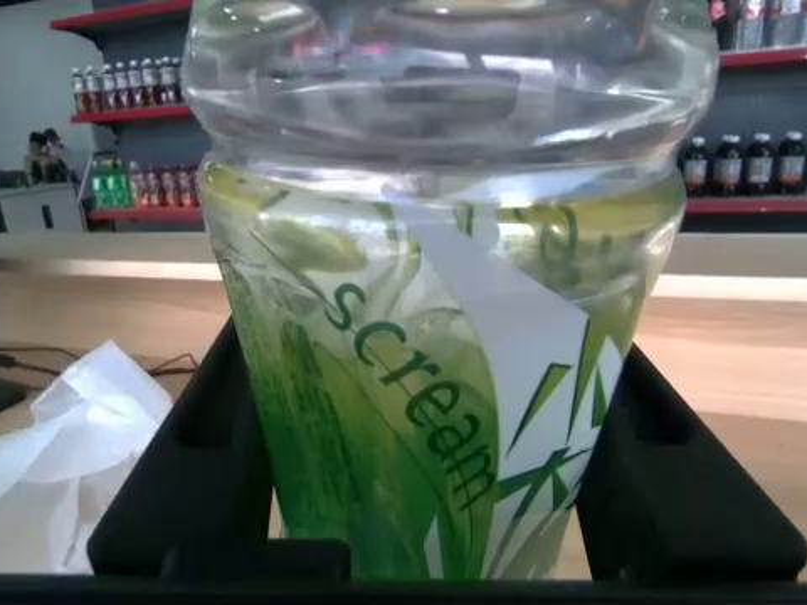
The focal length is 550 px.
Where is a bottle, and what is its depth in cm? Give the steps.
Position in the image: (759, 152)
Opposite edges: (760, 133), (760, 194)
Size in pixels = 194 - 133 = 61 px
Physical size ≈ 18.3 cm
Depth = focal length · physical size / size in pixels = 550 · 18.3 / 61 = 165.0 cm
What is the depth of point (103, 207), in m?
2.540
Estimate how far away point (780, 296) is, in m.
0.416
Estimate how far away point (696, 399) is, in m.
0.492
